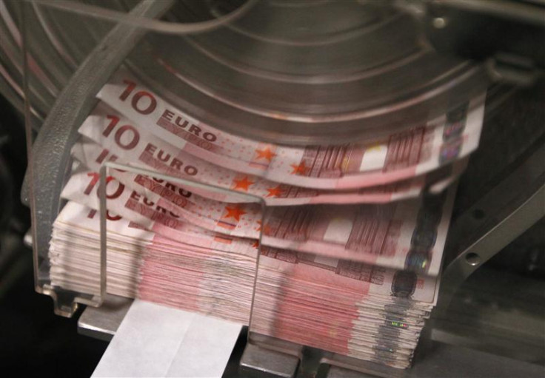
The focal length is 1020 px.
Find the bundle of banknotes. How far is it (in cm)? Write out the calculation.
Pixel: (266, 221)
Edges: (61, 194), (443, 245)
Apparent size = √((443 − 61)² + (245 − 194)²) = 385 px
True size ≈ 12.4 cm
Distance from the camera = focal length × true size / apparent size = 1020 × 12.4 / 385 = 32.9 cm
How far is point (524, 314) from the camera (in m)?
0.348
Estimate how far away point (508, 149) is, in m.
0.305
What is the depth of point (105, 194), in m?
0.329
